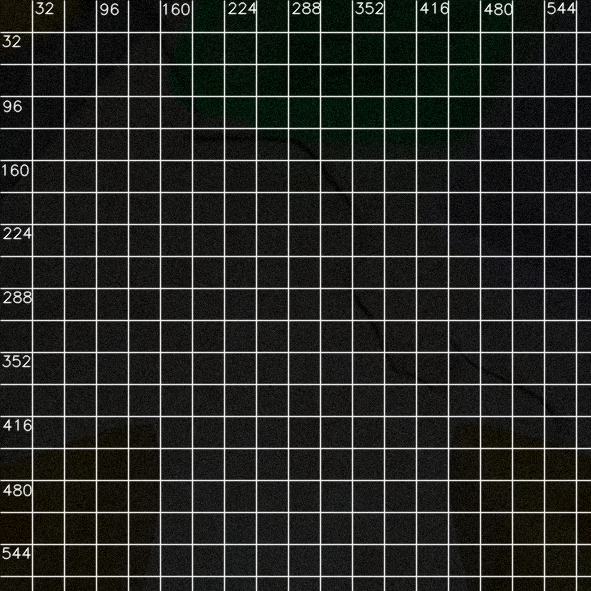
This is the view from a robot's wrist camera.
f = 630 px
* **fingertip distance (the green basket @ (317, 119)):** 36.4 cm.
